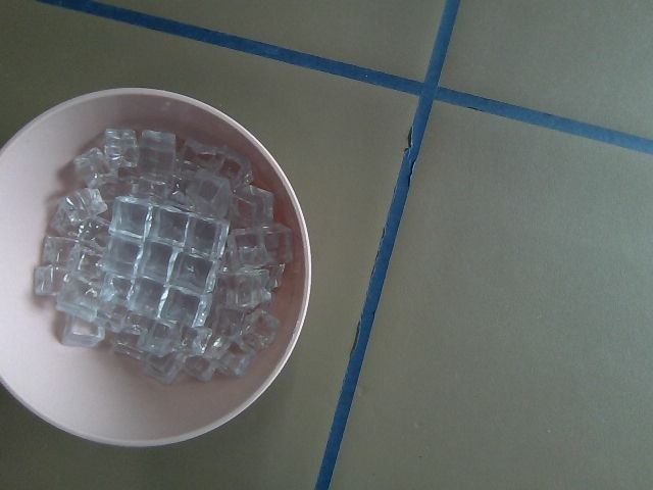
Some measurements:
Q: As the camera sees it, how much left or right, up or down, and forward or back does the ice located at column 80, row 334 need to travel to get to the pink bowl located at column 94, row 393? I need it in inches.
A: Right: 0.6 inches, then down: 1.4 inches, then back: 0.5 inches.
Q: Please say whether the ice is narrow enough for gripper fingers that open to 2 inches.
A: Yes.
